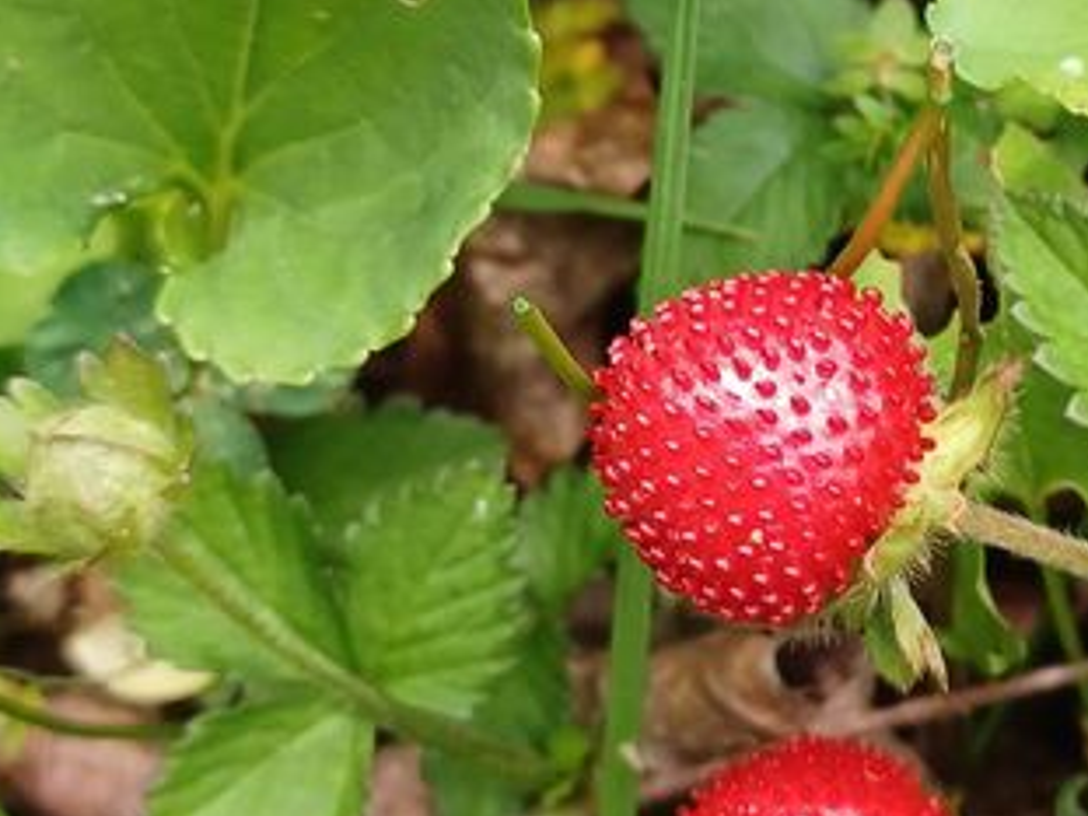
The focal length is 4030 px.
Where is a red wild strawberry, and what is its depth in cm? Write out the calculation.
Pixel: (760, 439)
Endpoints: (683, 600), (844, 278)
Apparent span = sqrt((844 - 683)^2 + (600 - 278)^2) = 360 px
Physical span ≈ 1.2 cm
Depth = focal length * physical span / apparent span = 4030 * 1.2 / 360 = 13.4 cm
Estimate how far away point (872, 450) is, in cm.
13.6
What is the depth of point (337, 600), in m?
0.165
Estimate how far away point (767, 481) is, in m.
0.135
